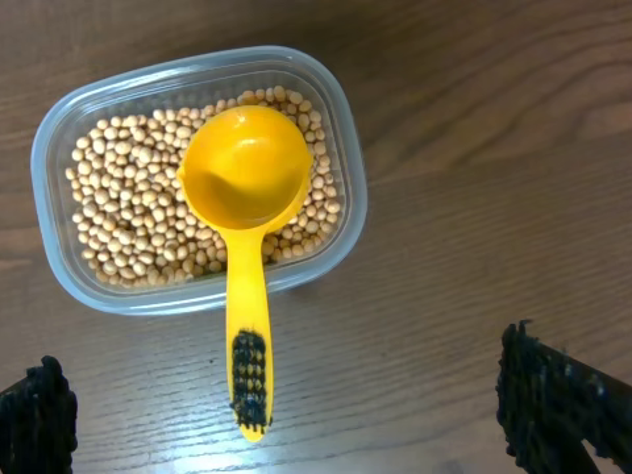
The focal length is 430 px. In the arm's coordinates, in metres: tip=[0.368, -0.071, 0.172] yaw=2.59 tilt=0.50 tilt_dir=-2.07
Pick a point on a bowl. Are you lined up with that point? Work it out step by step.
Bowl: at (184, 83)
Where the gripper would land: (280, 307)
Gap right in the picture ≈ -0.048 m
Gap up in the picture ≈ 0.120 m
Picture right, in the arm's axes = (cos(yaw), sin(yaw)) = (cos(2.59), sin(2.59)) = (-0.852, 0.524)
Picture up, in the arm's axes = (-sin(yaw), cos(yaw)) = (-0.524, -0.852)
Move = gap right × picture right + gap up × picture up = -0.048 × (-0.852, 0.524) + 0.120 × (-0.524, -0.852) = (-0.022, -0.127) m
New position = tip + move = (0.368, -0.071) + (-0.022, -0.127) = (0.346, -0.198) m
Distance to move = √((-0.022)² + (-0.127)²) = 0.129 m
Lined up (within 0.02 m)? 0.129 ≥ 0.02, so no
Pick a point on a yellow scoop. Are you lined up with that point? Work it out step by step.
Yellow scoop: at (242, 175)
Where the gripper would land: (280, 307)
Gap right in the picture ≈ -0.019 m
Gap up in the picture ≈ 0.074 m
Picture right, in the arm's axes = (cos(yaw), sin(yaw)) = (cos(2.59), sin(2.59)) = (-0.852, 0.524)
Picture up, in the arm's axes = (-sin(yaw), cos(yaw)) = (-0.524, -0.852)
Move = gap right × picture right + gap up × picture up = -0.019 × (-0.852, 0.524) + 0.074 × (-0.524, -0.852) = (-0.023, -0.073) m
New position = tip + move = (0.368, -0.071) + (-0.023, -0.073) = (0.345, -0.144) m
Distance to move = √((-0.023)² + (-0.073)²) = 0.077 m
Lined up (within 0.02 m)? 0.077 ≥ 0.02, so no
